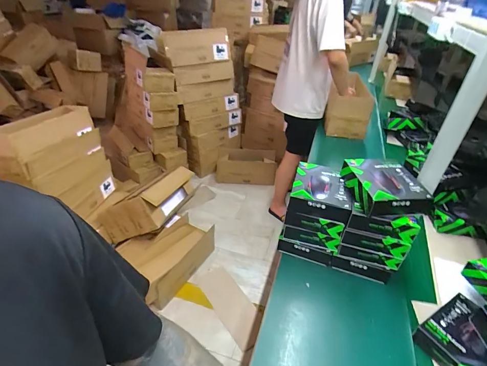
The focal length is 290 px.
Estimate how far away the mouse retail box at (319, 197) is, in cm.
82.6
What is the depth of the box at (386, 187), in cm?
76.2
